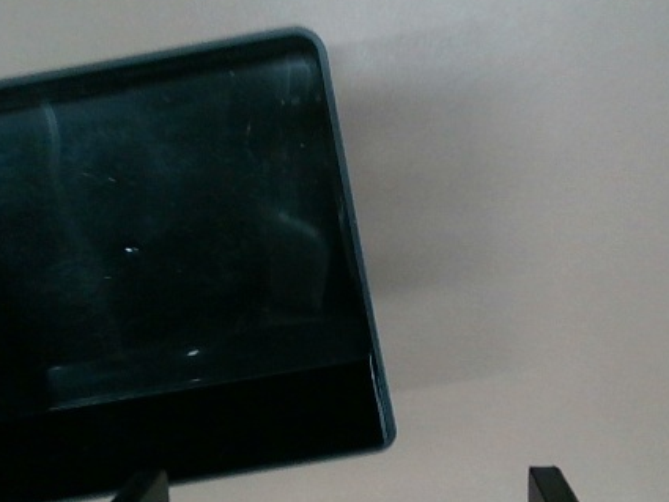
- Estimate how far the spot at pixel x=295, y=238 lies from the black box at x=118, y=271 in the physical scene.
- about 127 millimeters
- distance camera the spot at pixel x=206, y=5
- about 390 millimeters
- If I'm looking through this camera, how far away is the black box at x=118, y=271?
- about 443 millimeters
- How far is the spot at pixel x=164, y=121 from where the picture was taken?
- about 407 millimeters
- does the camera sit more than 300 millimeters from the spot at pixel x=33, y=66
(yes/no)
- yes
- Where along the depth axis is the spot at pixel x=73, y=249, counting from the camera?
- about 439 millimeters
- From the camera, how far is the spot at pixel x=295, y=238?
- about 429 millimeters
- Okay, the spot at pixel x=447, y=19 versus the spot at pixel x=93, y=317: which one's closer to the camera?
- the spot at pixel x=447, y=19
